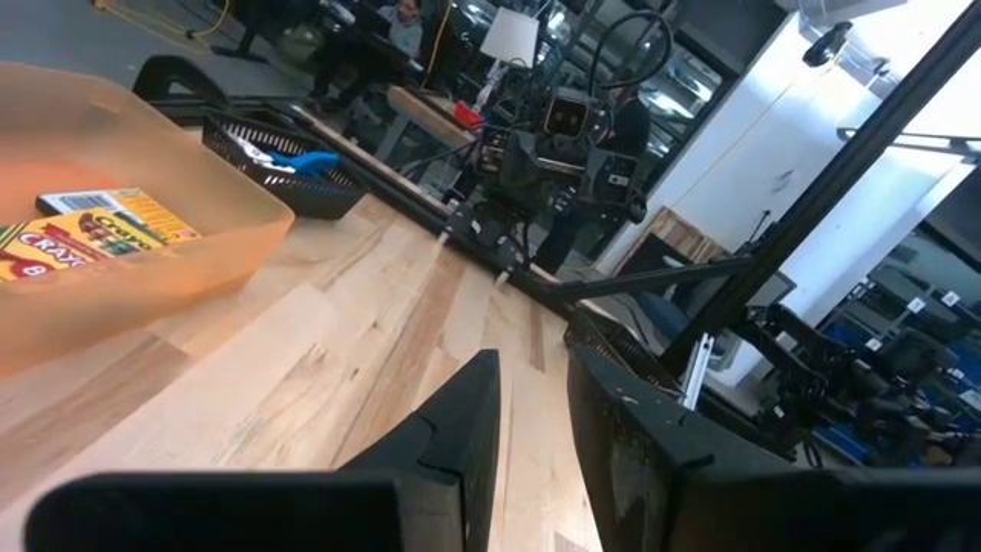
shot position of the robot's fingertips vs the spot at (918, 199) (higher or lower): lower
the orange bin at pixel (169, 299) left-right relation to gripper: left
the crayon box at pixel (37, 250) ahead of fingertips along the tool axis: 16.9 centimeters
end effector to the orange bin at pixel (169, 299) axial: 19.1 centimeters
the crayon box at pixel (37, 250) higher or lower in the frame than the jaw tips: higher
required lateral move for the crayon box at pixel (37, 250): left
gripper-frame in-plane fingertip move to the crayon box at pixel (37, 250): left: 26.8 centimeters; down: 2.3 centimeters
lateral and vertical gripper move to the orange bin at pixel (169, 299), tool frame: left: 21.6 centimeters; down: 6.1 centimeters
